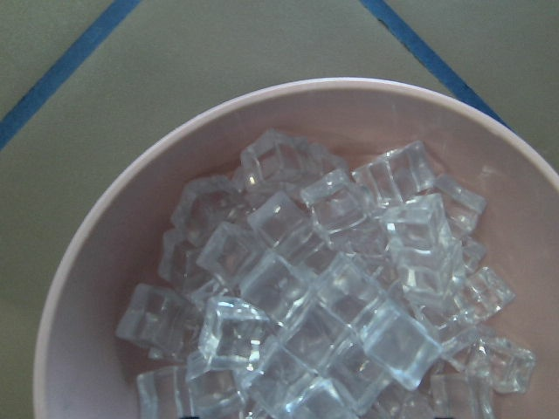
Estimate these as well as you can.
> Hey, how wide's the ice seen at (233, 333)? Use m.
Roughly 0.027m.
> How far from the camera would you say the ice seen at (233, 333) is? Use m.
Roughly 0.169m.
